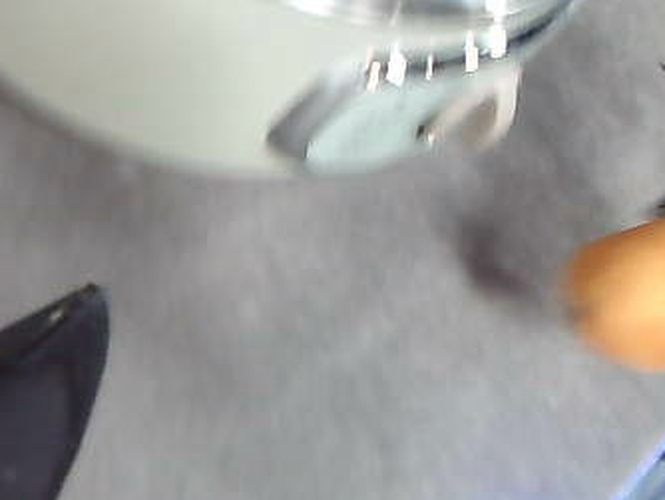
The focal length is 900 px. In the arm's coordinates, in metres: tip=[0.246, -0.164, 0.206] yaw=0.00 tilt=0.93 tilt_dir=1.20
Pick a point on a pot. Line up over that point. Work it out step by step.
Pot: at (162, 46)
Spot straight below the gripper: (139, 474)
Error right in the picture ≈ -0.027 m, after correcting for the viewing angle (in raw pixels, the point is right of the landing spot)
Error up in the picture ≈ 0.095 m
Picture right, in the arm's axes = (cos(yaw), sin(yaw)) = (cos(0.00), sin(0.00)) = (1.000, 0.000)
Picture up, in the arm's axes = (-sin(yaw), cos(yaw)) = (0.000, 1.000)
Move = error right × picture right + error up × picture up = -0.027 × (1.000, 0.000) + 0.095 × (0.000, 1.000) = (-0.027, 0.095) m
New position = tip + move = (0.246, -0.164) + (-0.027, 0.095) = (0.219, -0.069) m
Length of the move = √((-0.027)² + 0.095²) = 0.099 m
Already lined up (within 0.02 m)? 0.099 ≥ 0.02, so no
